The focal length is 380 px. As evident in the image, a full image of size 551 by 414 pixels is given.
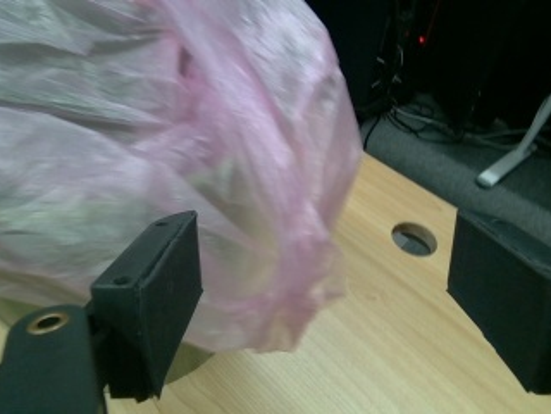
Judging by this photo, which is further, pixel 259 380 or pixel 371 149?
pixel 371 149

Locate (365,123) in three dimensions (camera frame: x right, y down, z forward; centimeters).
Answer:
(44.1, -40.6, 180.1)

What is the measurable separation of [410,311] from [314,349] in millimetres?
99

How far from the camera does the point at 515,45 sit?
54.01 inches

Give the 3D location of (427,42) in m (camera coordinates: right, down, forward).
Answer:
(0.761, -0.821, 1.824)

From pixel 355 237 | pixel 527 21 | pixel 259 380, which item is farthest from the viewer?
pixel 527 21

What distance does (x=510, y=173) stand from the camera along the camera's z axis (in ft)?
5.27

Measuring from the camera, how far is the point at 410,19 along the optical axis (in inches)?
66.48

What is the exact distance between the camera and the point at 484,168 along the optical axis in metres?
1.62

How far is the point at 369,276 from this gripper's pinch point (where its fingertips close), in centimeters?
26.5

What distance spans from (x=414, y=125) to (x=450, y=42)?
1.307ft

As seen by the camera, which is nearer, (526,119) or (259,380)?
(259,380)

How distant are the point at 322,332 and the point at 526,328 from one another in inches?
10.08

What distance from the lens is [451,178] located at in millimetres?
1552

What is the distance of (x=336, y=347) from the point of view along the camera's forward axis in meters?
0.30

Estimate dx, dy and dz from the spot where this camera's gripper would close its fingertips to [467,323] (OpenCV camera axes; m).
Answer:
(0.159, 0.098, 0.216)

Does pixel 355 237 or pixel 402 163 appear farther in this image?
pixel 402 163

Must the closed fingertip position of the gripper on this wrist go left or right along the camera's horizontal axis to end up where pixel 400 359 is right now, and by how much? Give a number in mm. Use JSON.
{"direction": "right", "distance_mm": 88}

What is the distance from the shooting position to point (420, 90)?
79.96 inches

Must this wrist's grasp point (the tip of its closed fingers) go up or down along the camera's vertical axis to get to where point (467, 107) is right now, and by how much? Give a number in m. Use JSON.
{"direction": "up", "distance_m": 0.424}

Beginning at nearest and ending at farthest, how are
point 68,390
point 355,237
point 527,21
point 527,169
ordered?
point 68,390
point 355,237
point 527,21
point 527,169

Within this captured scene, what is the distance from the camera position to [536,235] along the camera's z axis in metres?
1.34

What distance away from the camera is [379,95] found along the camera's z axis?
1.78 metres

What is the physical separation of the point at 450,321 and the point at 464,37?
1.59 metres

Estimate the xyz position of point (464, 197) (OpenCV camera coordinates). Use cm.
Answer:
(76.1, -3.8, 147.1)

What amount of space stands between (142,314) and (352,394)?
0.26 metres

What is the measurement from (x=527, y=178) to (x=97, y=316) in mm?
1911
